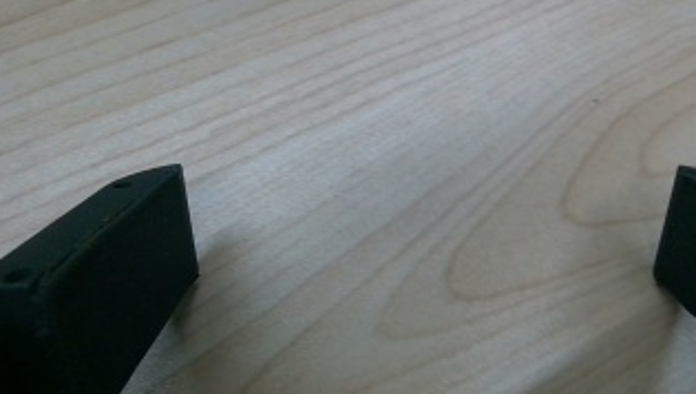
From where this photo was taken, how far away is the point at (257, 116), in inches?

3.5

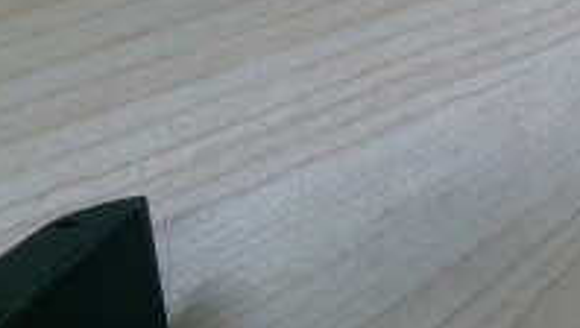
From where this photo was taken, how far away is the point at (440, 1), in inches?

3.9

